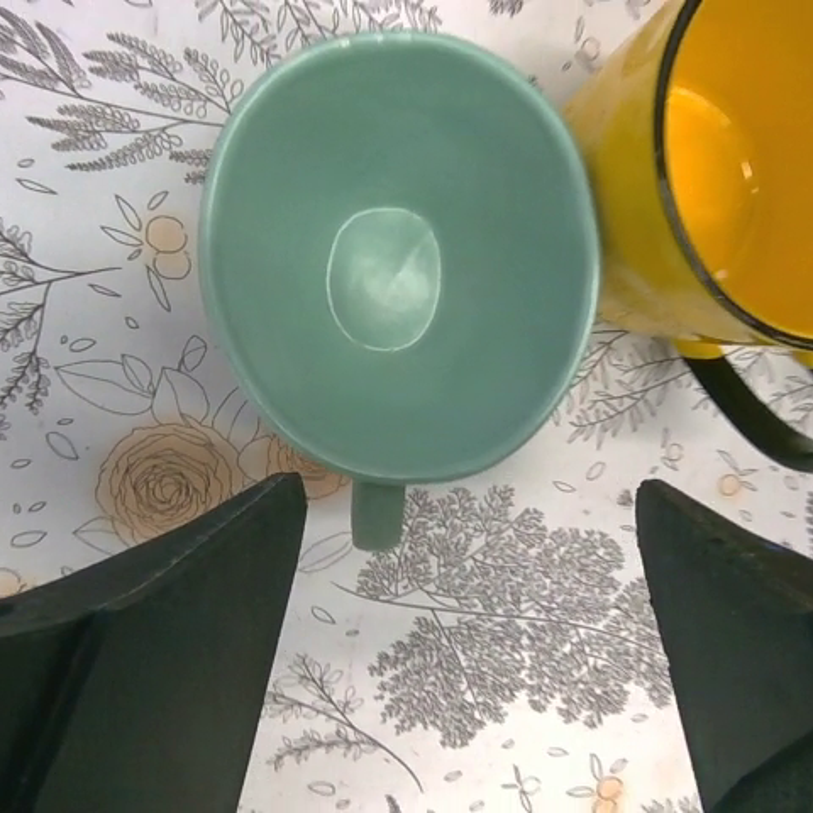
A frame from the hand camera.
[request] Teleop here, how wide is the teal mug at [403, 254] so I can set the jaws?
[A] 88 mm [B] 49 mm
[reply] A
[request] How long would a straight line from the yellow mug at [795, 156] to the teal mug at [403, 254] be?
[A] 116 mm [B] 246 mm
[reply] A
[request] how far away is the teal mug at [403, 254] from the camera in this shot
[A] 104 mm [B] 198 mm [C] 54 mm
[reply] B
